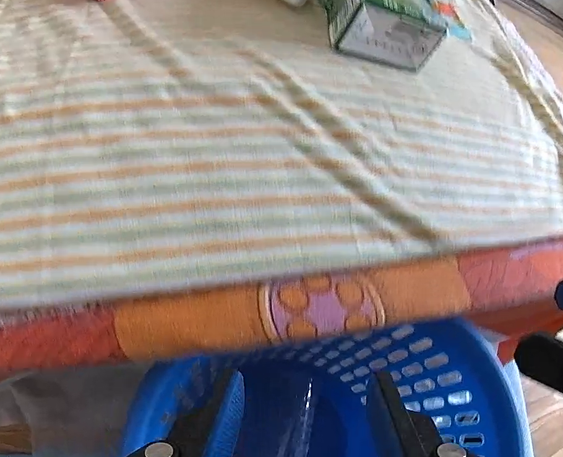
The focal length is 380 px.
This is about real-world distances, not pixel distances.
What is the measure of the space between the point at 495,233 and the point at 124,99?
0.207 meters

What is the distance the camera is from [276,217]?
15.8cm

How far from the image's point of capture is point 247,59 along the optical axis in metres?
0.190

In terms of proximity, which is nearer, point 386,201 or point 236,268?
point 236,268

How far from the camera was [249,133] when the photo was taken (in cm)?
17.1

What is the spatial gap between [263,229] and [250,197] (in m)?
0.015

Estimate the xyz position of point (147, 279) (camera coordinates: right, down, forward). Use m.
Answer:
(-0.049, 0.018, 0.133)

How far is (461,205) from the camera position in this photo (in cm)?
19.3

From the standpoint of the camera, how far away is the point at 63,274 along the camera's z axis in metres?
0.124

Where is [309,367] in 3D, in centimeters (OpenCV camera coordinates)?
(2.9, 14.4, 37.6)

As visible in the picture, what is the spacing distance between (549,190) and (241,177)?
23.1 centimetres

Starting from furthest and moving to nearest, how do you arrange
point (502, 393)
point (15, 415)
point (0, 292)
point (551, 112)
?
1. point (15, 415)
2. point (551, 112)
3. point (502, 393)
4. point (0, 292)

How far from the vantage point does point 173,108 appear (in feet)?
0.547

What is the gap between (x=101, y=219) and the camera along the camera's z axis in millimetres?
137

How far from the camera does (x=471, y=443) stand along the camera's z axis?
0.225 metres

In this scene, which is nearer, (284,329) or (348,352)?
(284,329)

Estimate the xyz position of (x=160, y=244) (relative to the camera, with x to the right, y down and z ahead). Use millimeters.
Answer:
(-46, 5, 140)

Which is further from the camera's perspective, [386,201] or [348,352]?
[348,352]

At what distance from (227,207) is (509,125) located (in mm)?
227

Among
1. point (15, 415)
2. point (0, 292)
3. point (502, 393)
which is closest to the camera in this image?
point (0, 292)

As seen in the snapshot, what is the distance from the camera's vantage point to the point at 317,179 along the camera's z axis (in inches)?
6.73

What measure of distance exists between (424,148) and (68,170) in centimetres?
18.0

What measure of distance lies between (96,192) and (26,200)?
0.103 feet
